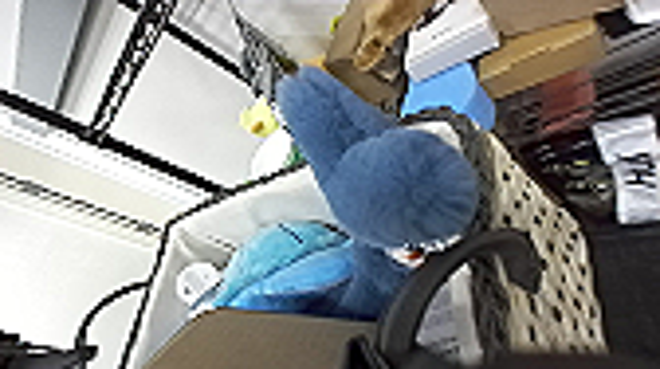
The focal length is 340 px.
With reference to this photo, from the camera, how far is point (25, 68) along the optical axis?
0.831 meters

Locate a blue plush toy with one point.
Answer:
(379, 178)

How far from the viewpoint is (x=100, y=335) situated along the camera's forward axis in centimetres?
130.7
